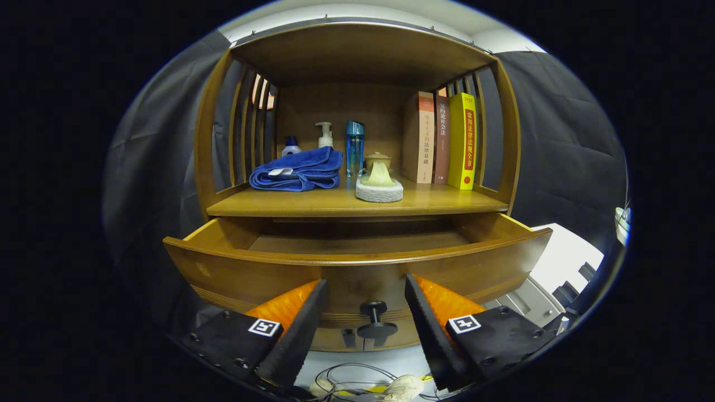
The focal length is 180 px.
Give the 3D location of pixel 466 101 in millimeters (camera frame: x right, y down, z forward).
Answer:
(249, -294, 310)

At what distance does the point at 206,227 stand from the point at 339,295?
0.767 feet

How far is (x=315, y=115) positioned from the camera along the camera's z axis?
50.2cm

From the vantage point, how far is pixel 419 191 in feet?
1.188

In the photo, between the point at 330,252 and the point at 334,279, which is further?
the point at 330,252

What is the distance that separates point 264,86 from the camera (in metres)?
0.350

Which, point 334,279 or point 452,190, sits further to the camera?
point 452,190

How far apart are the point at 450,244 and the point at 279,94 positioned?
72.1cm

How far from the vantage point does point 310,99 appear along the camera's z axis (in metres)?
0.478

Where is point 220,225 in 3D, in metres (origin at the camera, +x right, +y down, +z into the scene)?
(-0.242, 0.033, 0.243)

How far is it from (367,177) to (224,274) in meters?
0.269

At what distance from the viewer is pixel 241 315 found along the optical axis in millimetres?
63

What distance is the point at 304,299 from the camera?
10.9 centimetres

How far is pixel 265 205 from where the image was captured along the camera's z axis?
25.9cm

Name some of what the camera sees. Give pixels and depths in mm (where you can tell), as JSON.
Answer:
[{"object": "round dark knob", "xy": [375, 320]}, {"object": "ceramic lidded jar", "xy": [379, 158]}, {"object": "folded blue terry towel", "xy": [296, 170], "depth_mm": 344}]

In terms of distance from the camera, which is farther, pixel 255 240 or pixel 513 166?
pixel 255 240

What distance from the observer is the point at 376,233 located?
1.417ft

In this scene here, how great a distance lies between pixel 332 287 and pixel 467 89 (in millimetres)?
563
